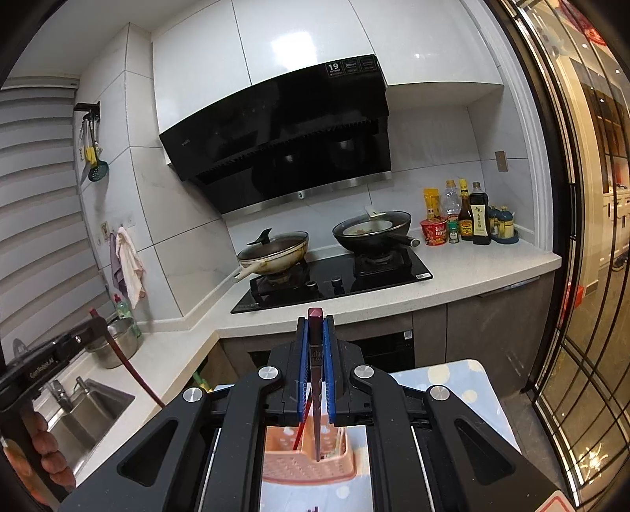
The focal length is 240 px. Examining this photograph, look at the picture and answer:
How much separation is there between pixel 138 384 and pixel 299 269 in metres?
0.814

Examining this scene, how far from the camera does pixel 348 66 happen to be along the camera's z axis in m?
0.616

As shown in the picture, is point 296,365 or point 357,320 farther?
point 357,320

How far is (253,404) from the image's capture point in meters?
0.058

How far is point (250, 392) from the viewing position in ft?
0.208

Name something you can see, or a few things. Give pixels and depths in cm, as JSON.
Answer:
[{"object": "pink basket", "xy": [311, 465], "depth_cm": 26.3}]

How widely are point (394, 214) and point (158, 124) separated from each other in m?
1.112

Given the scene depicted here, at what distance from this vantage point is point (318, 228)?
1.249 m

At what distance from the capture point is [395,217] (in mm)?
912

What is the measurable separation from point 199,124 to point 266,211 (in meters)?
0.599

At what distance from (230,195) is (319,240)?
0.509 meters

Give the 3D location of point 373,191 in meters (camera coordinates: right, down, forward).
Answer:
(0.284, -0.363, 1.151)

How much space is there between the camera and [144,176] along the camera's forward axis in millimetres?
715

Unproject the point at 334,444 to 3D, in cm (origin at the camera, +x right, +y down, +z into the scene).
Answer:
(2.9, 29.5, 32.2)

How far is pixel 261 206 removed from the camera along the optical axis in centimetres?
119.2

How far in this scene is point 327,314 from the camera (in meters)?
0.742

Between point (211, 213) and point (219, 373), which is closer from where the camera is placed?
point (219, 373)

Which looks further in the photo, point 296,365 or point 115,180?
point 115,180
